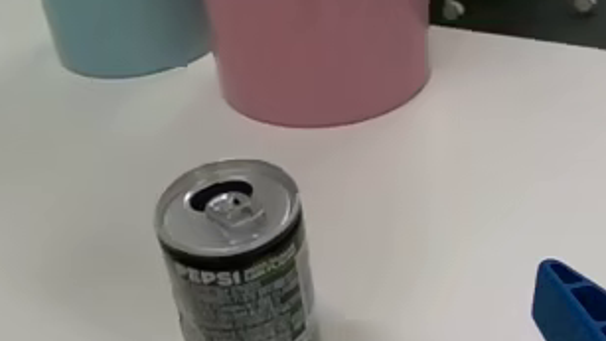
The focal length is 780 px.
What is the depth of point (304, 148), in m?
0.48
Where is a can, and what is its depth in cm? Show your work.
Position in the image: (247, 306)
Opposite edges: (180, 321), (312, 287)
Size in pixels = sqrt((312 - 180)^2 + (321 - 287)^2) = 136 px
Physical size: about 4.9 cm
Distance from the camera = focal length * physical size / size in pixels = 780 * 4.9 / 136 = 28.1 cm
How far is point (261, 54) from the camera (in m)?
0.49
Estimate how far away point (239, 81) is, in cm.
51.4
